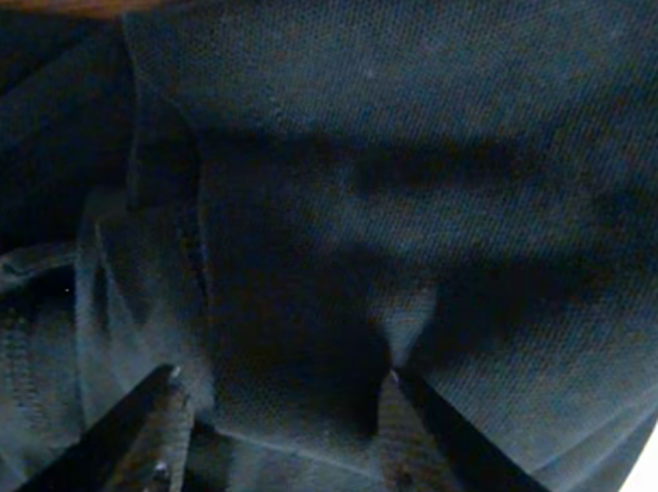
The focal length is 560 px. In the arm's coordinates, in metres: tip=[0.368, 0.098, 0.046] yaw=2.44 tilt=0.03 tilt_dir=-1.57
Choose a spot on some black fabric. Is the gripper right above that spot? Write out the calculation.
Black fabric: pixel (474, 179)
Spot straight below the gripper: (280, 389)
Error right in the image ~ 0.034 m
Error up in the image ~ 0.033 m
Image right, in the arm's axes = (cos(yaw), sin(yaw)) = (cos(2.44), sin(2.44)) = (-0.764, 0.645)
Image up, in the arm's axes = (-sin(yaw), cos(yaw)) = (-0.645, -0.764)
Move = error right * image right + error up * image up = 0.034 * (-0.764, 0.645) + 0.033 * (-0.645, -0.764) = (-0.047, -0.003) m
Target = tip + move = (0.368, 0.098) + (-0.047, -0.003) = (0.321, 0.095) m
Distance to move = sqrt((-0.047)**2 + (-0.003)**2) = 0.047 m
Lined up (within 0.02 m)? 0.047 >= 0.02, so no
